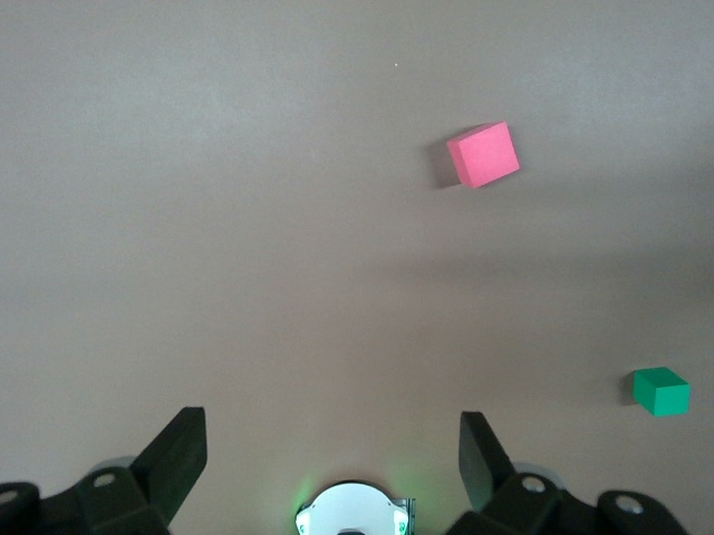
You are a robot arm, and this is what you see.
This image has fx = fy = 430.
Can you tell how far the point at column 348, row 128 is from the camera?
Answer: 55.2 cm
How far off is the point at column 367, row 90 from whoever took this picture?
Answer: 53.8 cm
Which is the far one, the point at column 475, row 463 or the point at column 326, row 186?
Answer: the point at column 326, row 186
does the camera sit more than 30 cm from the point at column 626, row 305
(yes/no)
Answer: yes
From the viewpoint of this shot, is the point at column 634, row 151 under 20 cm away? (yes/no)
Answer: no
What depth would a depth sensor at the camera report for the point at column 493, row 282?
Answer: 61.7 cm
What's the as-the-crow-flies distance from the point at column 326, row 186 to the point at column 634, row 151?
Answer: 41.0 cm
